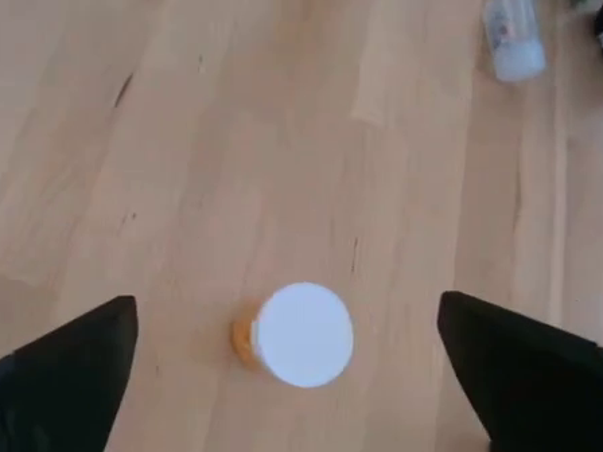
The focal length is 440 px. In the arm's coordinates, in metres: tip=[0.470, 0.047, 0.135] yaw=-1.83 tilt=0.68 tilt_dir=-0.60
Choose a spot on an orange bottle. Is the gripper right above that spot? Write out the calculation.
Orange bottle: pixel (291, 335)
Spot straight below the gripper: (203, 339)
Gap right in the picture: about 0.027 m
Gap up in the picture: about -0.001 m
Picture right, in the arm's axes = (cos(yaw), sin(yaw)) = (cos(-1.83), sin(-1.83)) = (-0.256, -0.967)
Picture up, in the arm's axes = (-sin(yaw), cos(yaw)) = (0.967, -0.256)
Move = gap right * picture right + gap up * picture up = 0.027 * (-0.256, -0.967) + (-0.001) * (0.967, -0.256) = (-0.008, -0.026) m
New position = tip + move = (0.470, 0.047) + (-0.008, -0.026) = (0.462, 0.021) m
Distance to move = sqrt((-0.008)^2 + (-0.026)^2) = 0.027 m
Lined up (within 0.02 m)? 0.027 >= 0.02, so no
